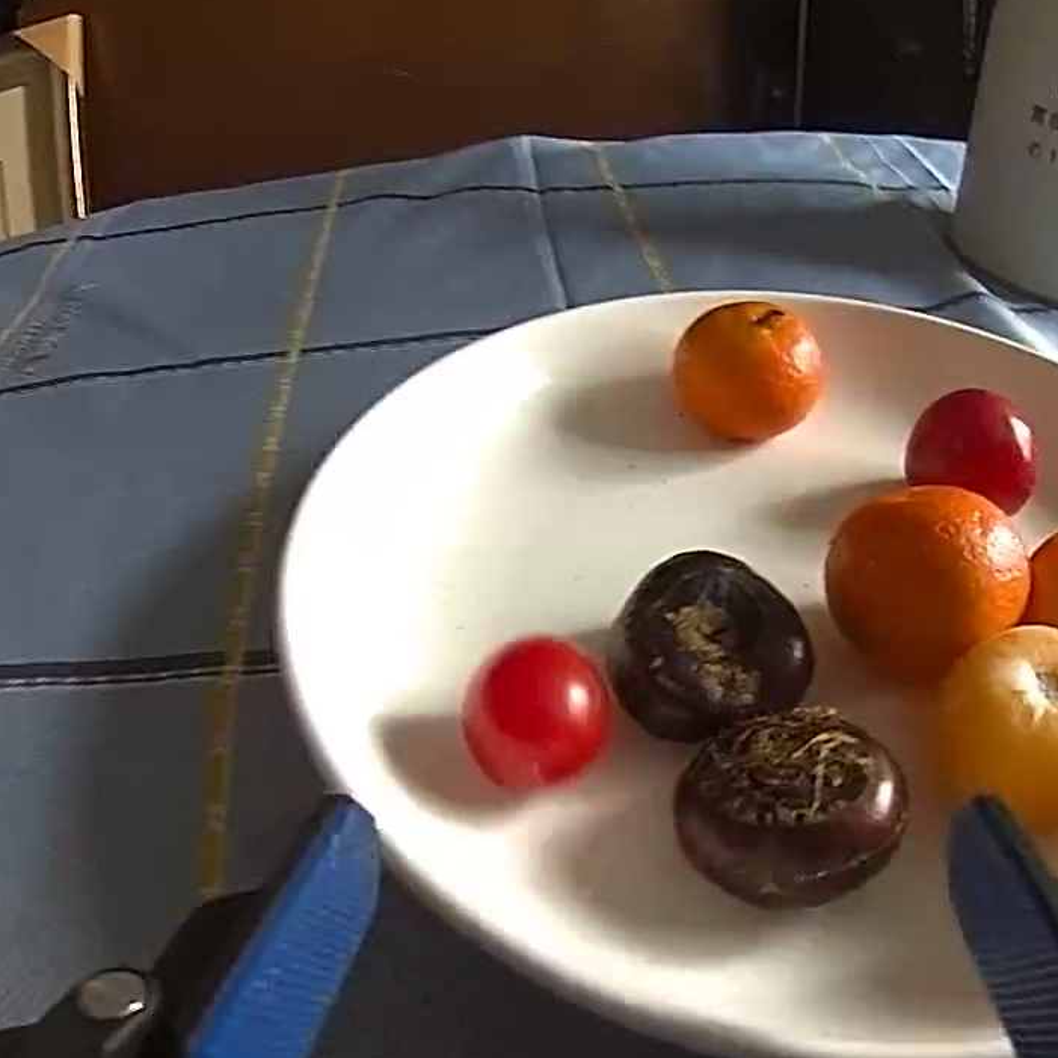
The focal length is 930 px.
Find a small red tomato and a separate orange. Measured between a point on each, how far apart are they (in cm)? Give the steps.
Small red tomato: at (535, 707), depth ≈ 16.9 cm
Separate orange: at (919, 563), depth ≈ 18.8 cm
Offset across the image ≈ 8.1 cm
Depth offset = 18.8 - 16.9 = 1.9 cm
Total distance = sqrt(offset across the image^2 + depth offset^2) = sqrt(8.1^2 + 1.9^2) = 8.3 cm
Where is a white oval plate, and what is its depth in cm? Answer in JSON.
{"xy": [509, 488], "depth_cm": 25.6}
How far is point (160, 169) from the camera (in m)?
0.917
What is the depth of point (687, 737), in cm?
18.6
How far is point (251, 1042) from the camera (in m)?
0.073
